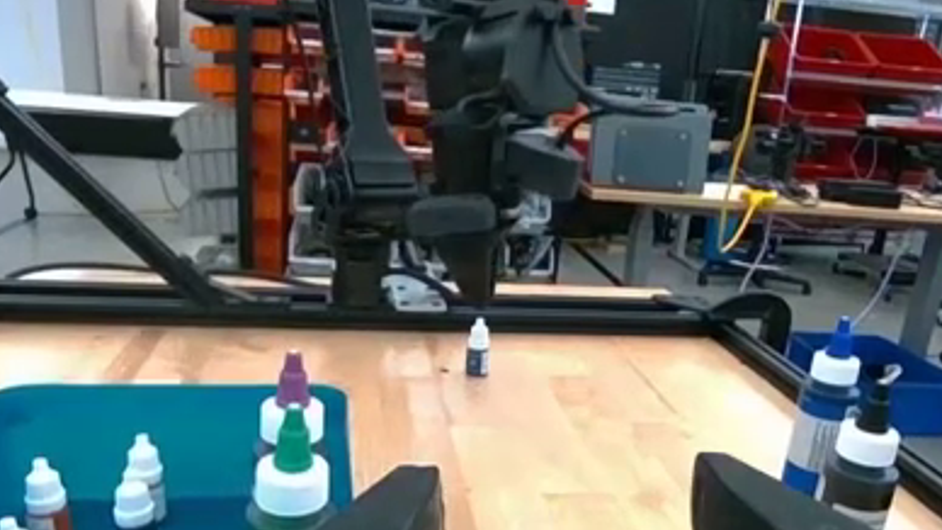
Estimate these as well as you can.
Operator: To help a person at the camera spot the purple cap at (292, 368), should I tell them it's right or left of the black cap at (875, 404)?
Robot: left
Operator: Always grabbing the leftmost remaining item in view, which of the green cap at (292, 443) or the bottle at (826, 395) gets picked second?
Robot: the bottle
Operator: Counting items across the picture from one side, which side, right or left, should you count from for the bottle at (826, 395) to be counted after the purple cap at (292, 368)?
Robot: left
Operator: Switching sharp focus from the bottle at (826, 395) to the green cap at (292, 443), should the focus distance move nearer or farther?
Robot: nearer
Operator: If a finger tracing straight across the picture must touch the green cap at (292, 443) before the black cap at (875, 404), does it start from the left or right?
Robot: left
